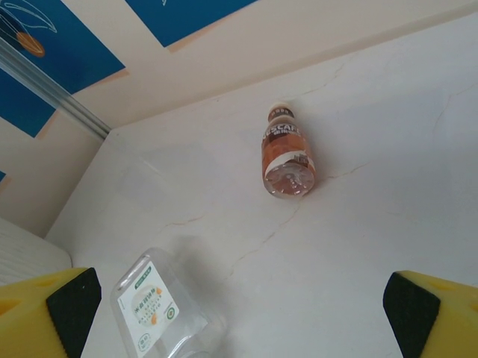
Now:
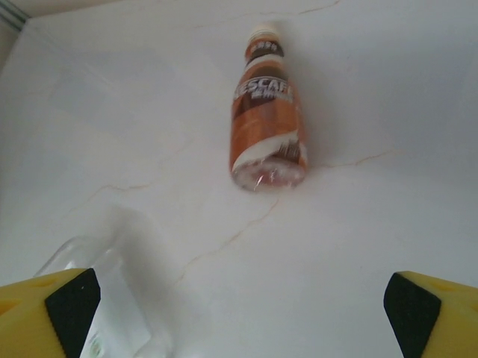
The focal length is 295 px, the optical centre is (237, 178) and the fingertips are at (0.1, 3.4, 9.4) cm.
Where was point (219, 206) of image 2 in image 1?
[257, 219]
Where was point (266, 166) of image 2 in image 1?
[286, 171]
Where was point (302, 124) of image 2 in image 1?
[308, 149]
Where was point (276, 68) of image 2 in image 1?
[288, 120]
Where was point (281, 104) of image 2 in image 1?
[293, 136]
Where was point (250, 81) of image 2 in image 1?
[272, 127]
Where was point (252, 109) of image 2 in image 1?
[274, 140]
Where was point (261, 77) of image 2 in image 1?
[278, 124]
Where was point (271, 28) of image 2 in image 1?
[284, 103]
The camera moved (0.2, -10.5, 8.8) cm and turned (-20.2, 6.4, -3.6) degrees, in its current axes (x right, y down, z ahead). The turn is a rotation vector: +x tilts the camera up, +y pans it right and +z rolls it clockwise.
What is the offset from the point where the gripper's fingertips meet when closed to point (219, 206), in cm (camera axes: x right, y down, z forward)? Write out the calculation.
In image 1: (257, 219)
Lens distortion: small
Without the rotation = (257, 219) rotated by (20.2, -6.4, 3.6) degrees = (224, 114)
Parallax in y = 114 − 206 = -92 px
Pixels from centre = 114 − 178 = -64 px
Depth = (focal length × move down − pixels from centre × move ahead) ÷ parallax = (295 × (-10.5) − (-64) × 8.8) ÷ (-92) = (-3097.5 − (-563.2)) ÷ (-92) = -2534.3 ÷ (-92) = 27.5 cm
Right of the camera = (x − centre x) × depth ÷ focal length = (219 − 237) × 27.5 ÷ 295 = -1.7 cm
Down from the camera = (y − centre y) × depth ÷ focal length = (206 − 178) × 27.5 ÷ 295 = 2.6 cm
Offset = (right, down, depth) − fingertips = (-1.7, 2.6, 27.5) − (0.1, 3.4, 9.4) = (-1.8, -0.8, 18.1) cm
Between the fingers? no
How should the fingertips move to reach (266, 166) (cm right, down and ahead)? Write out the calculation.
In image 1: (286, 171)
Lens distortion: small
Without the rotation = (286, 171) rotated by (20.2, -6.4, 3.6) degrees = (258, 65)
Parallax in y = 65 − 166 = -101 px
Pixels from centre = 65 − 178 = -113 px
Depth = (focal length × move down − pixels from centre × move ahead) ÷ parallax = (295 × (-10.5) − (-113) × 8.8) ÷ (-101) = (-3097.5 − (-994.4)) ÷ (-101) = -2103.1 ÷ (-101) = 20.8 cm
Right of the camera = (x − centre x) × depth ÷ focal length = (266 − 237) × 20.8 ÷ 295 = 2.0 cm
Down from the camera = (y − centre y) × depth ÷ focal length = (166 − 178) × 20.8 ÷ 295 = -0.8 cm
Offset = (right, down, depth) − fingertips = (2.0, -0.8, 20.8) − (0.1, 3.4, 9.4) = (1.9, -4.2, 11.4) cm
Between the fingers? no
